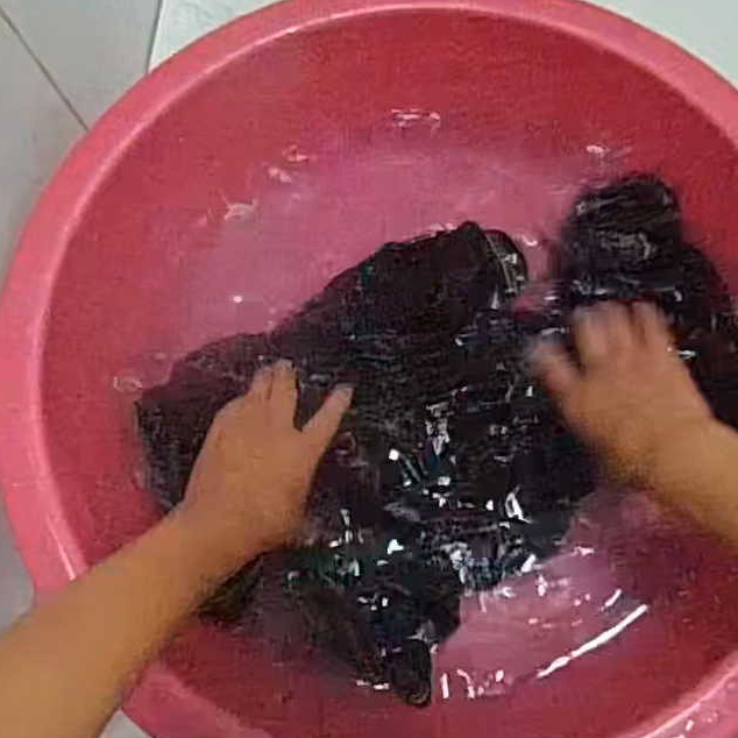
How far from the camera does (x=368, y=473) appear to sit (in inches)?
20.44

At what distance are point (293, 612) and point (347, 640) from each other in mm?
40

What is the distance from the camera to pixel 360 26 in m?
0.524

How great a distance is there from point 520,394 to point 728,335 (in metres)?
0.150

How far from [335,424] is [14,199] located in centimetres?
24.7

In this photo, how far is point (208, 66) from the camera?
19.89 inches

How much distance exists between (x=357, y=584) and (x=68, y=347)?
0.248 metres

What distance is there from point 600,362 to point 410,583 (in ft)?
0.646

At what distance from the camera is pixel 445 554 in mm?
510

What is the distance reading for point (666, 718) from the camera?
1.324ft

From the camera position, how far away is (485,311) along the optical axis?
53.9cm

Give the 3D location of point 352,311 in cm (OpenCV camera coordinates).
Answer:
(-1.2, -4.4, 55.8)

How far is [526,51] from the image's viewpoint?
526 millimetres

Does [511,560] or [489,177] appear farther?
[489,177]

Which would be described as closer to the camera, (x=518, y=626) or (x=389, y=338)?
(x=518, y=626)

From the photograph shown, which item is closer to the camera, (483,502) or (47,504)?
(47,504)

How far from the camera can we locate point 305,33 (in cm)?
51.8

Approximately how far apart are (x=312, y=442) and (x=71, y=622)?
199 mm

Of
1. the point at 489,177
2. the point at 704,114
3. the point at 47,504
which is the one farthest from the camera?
the point at 489,177

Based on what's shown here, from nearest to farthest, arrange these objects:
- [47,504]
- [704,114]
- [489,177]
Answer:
1. [47,504]
2. [704,114]
3. [489,177]

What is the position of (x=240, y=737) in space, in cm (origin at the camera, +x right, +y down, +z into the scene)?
(-6.7, 19.3, 39.4)

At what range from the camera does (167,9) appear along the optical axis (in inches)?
26.79

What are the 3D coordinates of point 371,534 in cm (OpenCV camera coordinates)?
(0.3, 11.5, 51.1)
